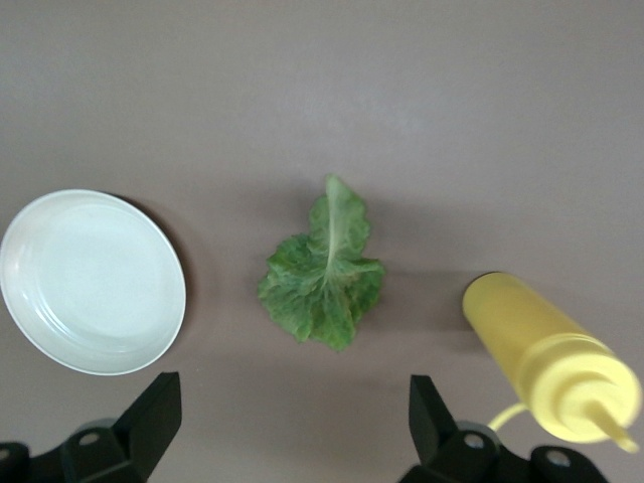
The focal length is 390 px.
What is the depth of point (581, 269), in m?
0.377
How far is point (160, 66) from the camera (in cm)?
36.6
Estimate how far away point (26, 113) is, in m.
0.385
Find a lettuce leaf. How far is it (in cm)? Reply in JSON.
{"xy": [318, 287], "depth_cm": 38.5}
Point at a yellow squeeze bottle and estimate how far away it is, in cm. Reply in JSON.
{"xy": [578, 389], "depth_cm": 22.4}
